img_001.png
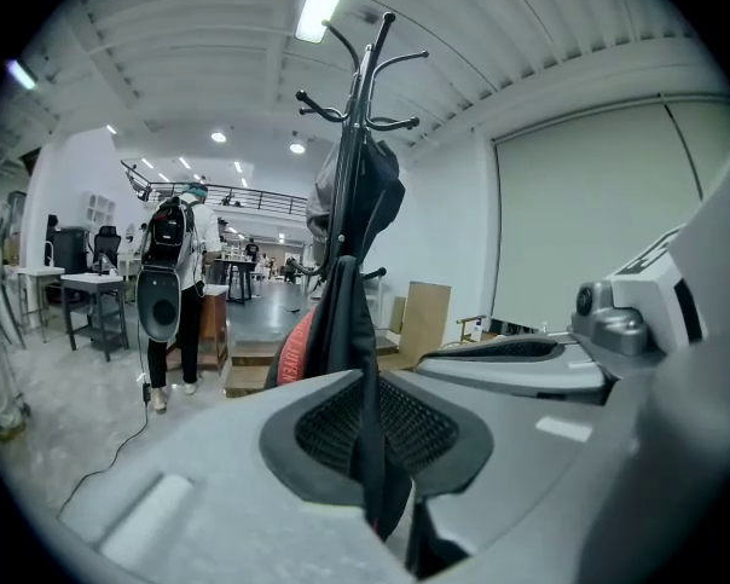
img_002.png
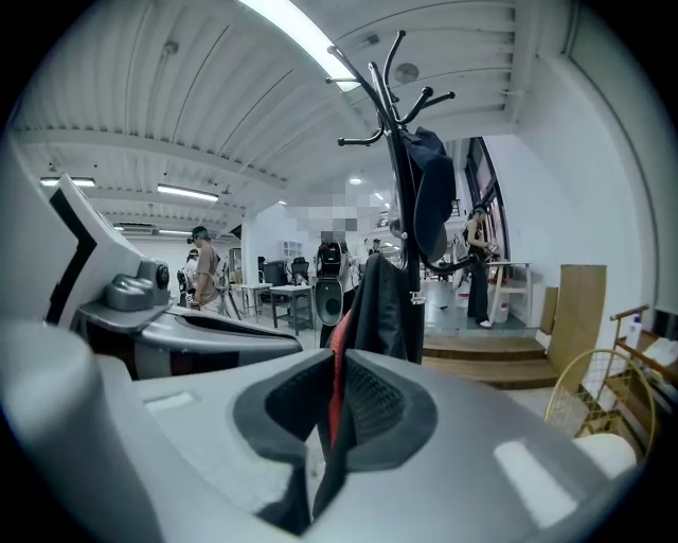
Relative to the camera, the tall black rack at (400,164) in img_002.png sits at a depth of 0.28 metres.
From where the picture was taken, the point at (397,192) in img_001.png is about 0.30 metres away.
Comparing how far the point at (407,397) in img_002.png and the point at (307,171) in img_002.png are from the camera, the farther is the point at (307,171) in img_002.png.
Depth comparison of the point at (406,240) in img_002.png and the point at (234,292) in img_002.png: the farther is the point at (234,292) in img_002.png.
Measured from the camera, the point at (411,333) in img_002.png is 0.30 metres away.
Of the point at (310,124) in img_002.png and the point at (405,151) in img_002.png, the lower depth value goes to the point at (405,151) in img_002.png.
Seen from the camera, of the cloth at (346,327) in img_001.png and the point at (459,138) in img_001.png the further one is the point at (459,138) in img_001.png.
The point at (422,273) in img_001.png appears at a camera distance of 2.18 metres.
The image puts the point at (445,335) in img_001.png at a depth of 1.88 metres.
